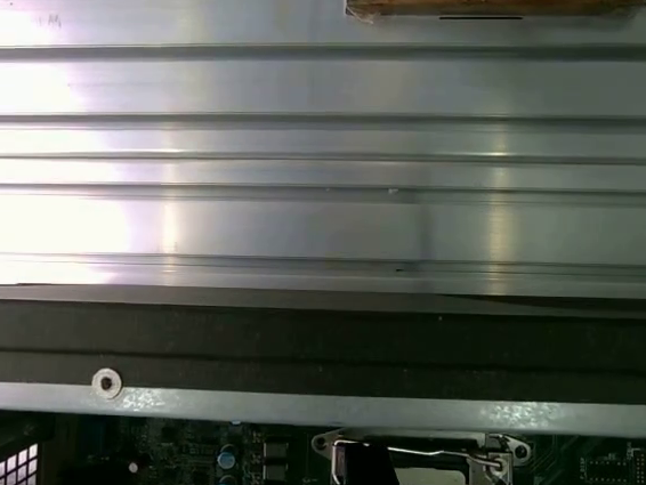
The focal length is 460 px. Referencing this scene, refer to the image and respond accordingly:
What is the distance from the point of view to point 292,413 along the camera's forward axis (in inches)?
2.81

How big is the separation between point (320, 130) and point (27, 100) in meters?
0.172

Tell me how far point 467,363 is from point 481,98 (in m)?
0.218

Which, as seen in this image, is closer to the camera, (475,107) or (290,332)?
(290,332)

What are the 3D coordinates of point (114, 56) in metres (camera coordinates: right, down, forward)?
(-0.120, -0.107, 0.258)

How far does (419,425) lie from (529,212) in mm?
222

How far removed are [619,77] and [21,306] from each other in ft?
0.976

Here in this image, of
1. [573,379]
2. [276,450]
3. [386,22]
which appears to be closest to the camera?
[573,379]

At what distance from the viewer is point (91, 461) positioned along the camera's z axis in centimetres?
20.9

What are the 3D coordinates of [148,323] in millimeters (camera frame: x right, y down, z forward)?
(-28, 13, 72)

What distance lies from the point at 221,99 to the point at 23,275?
0.523 feet

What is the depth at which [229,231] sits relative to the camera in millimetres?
265

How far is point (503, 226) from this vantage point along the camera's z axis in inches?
10.37

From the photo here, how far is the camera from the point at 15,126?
0.853ft

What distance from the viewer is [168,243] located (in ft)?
0.871

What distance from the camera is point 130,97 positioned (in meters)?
0.259

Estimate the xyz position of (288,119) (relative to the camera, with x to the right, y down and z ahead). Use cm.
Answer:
(-2.0, -6.9, 25.7)

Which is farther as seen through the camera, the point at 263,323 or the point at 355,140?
the point at 355,140

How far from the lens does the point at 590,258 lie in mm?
264

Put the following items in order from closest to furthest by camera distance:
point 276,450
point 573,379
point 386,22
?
point 573,379 → point 276,450 → point 386,22

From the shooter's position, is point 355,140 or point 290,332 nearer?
point 290,332

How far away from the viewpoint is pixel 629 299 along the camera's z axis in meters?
0.256

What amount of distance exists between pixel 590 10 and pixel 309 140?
0.166m
